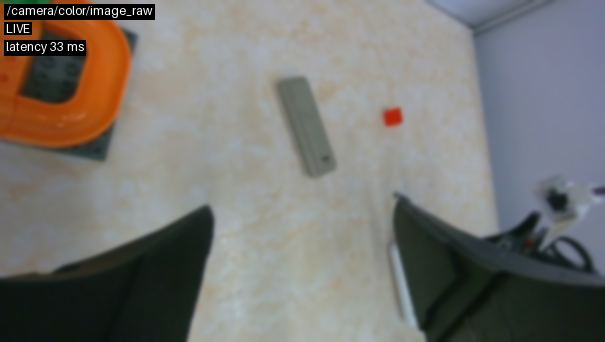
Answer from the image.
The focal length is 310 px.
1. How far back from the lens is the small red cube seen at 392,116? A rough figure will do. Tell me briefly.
Looks like 518 millimetres.
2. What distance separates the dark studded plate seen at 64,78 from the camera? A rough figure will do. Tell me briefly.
Somewhere near 254 millimetres.
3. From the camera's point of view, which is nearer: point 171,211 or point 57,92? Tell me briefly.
Point 57,92.
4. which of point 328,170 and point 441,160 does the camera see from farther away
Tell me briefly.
That would be point 441,160.
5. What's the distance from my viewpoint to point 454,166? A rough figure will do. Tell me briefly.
It's roughly 663 millimetres from the lens.
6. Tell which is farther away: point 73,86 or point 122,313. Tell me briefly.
Point 73,86 sits farther back.
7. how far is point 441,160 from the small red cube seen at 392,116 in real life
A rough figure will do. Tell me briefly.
About 189 millimetres, straight-line.
